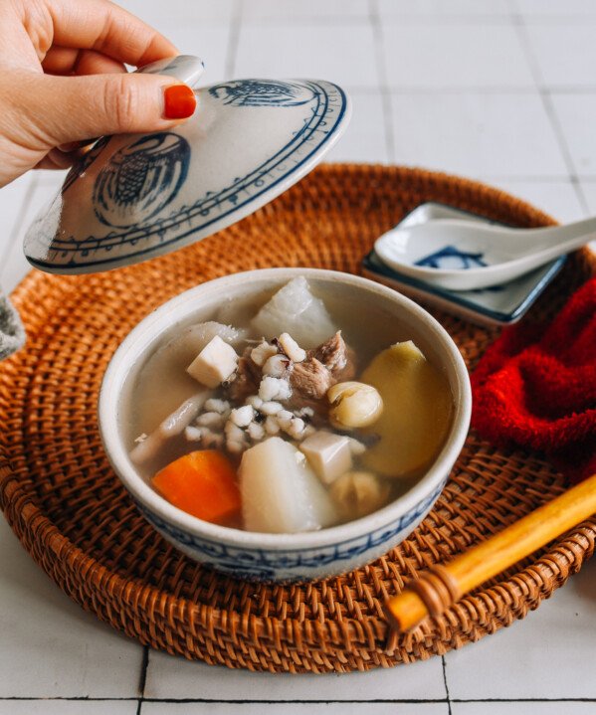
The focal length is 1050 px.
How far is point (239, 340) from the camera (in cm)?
43.1
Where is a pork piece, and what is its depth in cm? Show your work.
Position in the image: (320, 375)
Edge pixels: (296, 409), (343, 340)
Size in pixels = sqrt((343 - 296)^2 + (409 - 340)^2) = 83 px
Real size: about 3.2 cm
Depth = focal length * real size / size in pixels = 1050 * 3.2 / 83 = 40.5 cm
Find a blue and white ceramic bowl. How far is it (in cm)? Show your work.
Position in the image: (285, 546)
Edge pixels: (102, 430), (461, 445)
Size in pixels = sqrt((461 - 102)^2 + (445 - 430)^2) = 359 px
Real size: about 12.2 cm
Depth = focal length * real size / size in pixels = 1050 * 12.2 / 359 = 35.7 cm
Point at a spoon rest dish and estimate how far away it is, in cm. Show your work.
Position in the image: (466, 301)
Edge pixels: (370, 252), (535, 299)
Size in pixels = sqrt((535 - 370)^2 + (299 - 252)^2) = 172 px
Real size: about 8.2 cm
Depth = focal length * real size / size in pixels = 1050 * 8.2 / 172 = 50.1 cm
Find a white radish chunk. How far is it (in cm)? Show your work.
Position in the image: (282, 490)
Edge pixels: (246, 450), (315, 528)
Size in pixels = sqrt((315 - 246)^2 + (528 - 450)^2) = 104 px
Real size: about 3.6 cm
Depth = focal length * real size / size in pixels = 1050 * 3.6 / 104 = 36.3 cm
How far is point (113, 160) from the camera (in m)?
0.387
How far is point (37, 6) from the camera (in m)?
0.452
